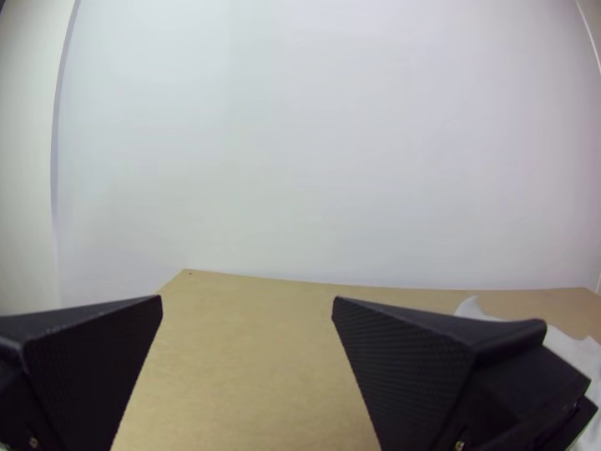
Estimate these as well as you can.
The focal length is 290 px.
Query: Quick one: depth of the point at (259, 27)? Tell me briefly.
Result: The z-distance from the camera to the point at (259, 27) is 50.3 centimetres.
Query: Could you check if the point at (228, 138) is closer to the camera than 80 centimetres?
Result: Yes
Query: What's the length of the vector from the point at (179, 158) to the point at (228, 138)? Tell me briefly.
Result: As the crow flies, the point at (179, 158) to the point at (228, 138) is 11.0 centimetres.
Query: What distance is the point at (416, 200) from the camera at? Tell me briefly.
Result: The z-distance from the camera to the point at (416, 200) is 55.9 centimetres.
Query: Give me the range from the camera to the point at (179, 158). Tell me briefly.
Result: Looking through the camera, the point at (179, 158) is about 53.8 centimetres away.
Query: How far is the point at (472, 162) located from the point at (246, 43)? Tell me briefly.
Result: Between the point at (472, 162) and the point at (246, 43), the distance is 54.2 centimetres.
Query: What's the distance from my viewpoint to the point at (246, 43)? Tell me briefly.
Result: The camera sees the point at (246, 43) at a depth of 50.8 centimetres.
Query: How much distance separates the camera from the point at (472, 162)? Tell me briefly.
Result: Along the camera's viewing axis, the point at (472, 162) is 54.9 centimetres out.
